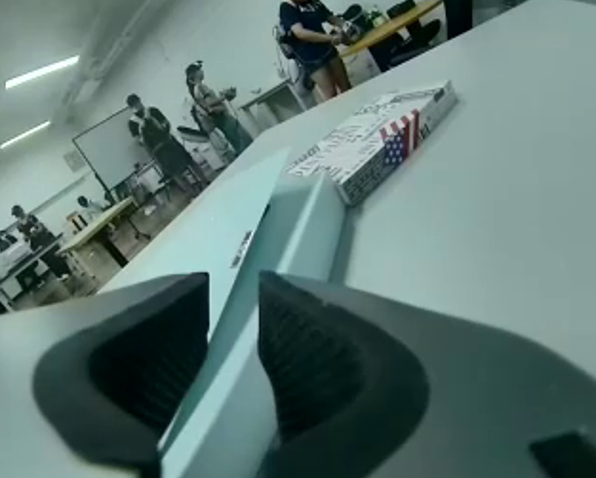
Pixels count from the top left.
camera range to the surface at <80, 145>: 3.023 metres
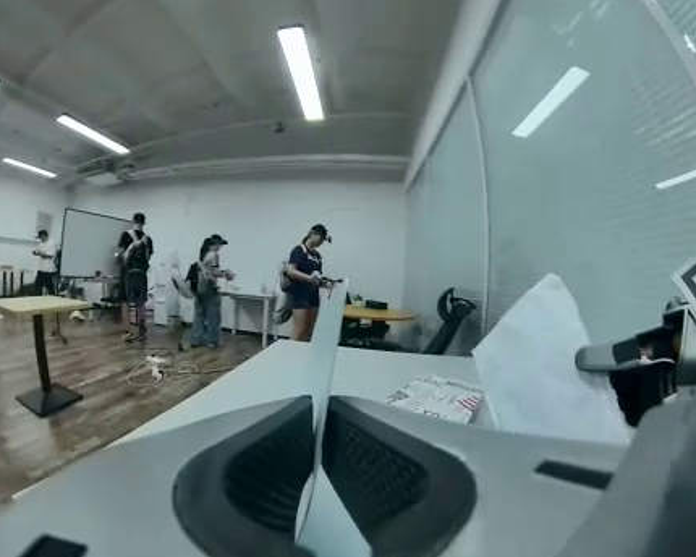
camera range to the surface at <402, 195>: 3.689 metres
